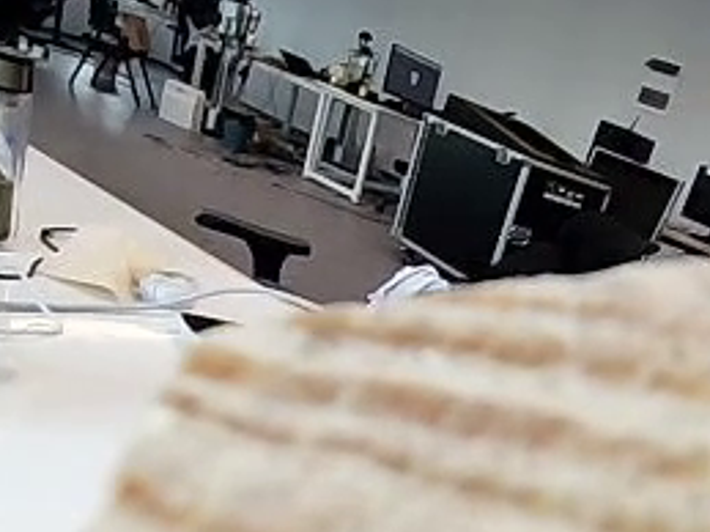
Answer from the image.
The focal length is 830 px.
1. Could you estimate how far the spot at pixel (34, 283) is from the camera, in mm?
about 883 mm
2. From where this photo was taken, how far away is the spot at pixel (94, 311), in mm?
about 856 mm
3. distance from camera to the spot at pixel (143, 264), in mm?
about 973 mm
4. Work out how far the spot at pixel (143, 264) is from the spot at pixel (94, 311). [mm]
about 126 mm
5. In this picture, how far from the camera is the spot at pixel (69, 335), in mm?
about 782 mm
